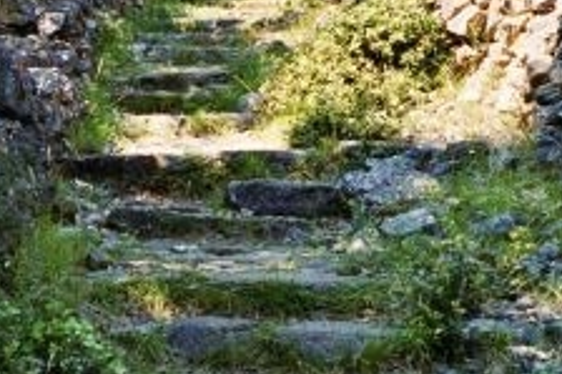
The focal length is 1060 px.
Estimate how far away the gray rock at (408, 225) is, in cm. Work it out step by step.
Edges: (379, 229), (436, 218)
True size ≈ 34.2 cm
Size in the image = √((436 - 379)² + (229 - 218)²) = 58 px
Distance = focal length × true size / size in the image = 1060 × 34.2 / 58 = 625.0 cm
